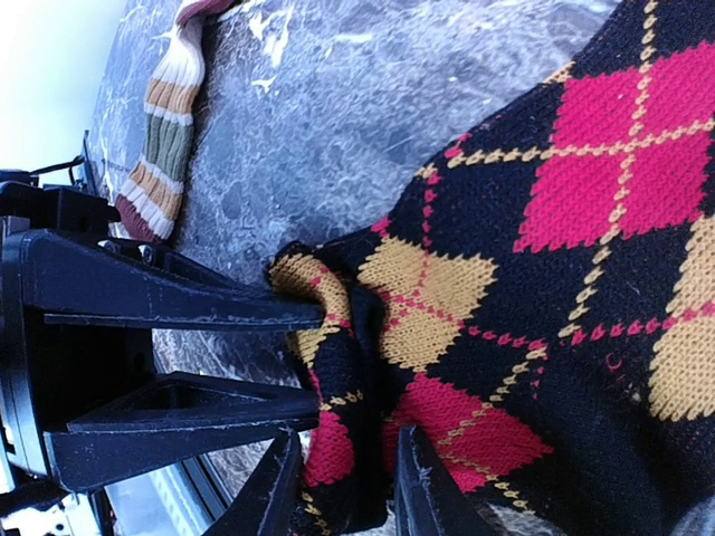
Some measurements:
A gripper starting at the camera moves straight at a fixed speed. Which of the striped sock at x=150, y=198 or the argyle sock at x=540, y=267 takes more time to reach?
Answer:
the striped sock
Suppose the image were accidentally flipped horizontally. Would the striped sock at x=150, y=198 then show up to the left or right of the argyle sock at x=540, y=267?
Answer:
right
To push the striped sock at x=150, y=198 off the farther of the photo's left and right edges, which side of it do I poke, left or right?
Answer:
left
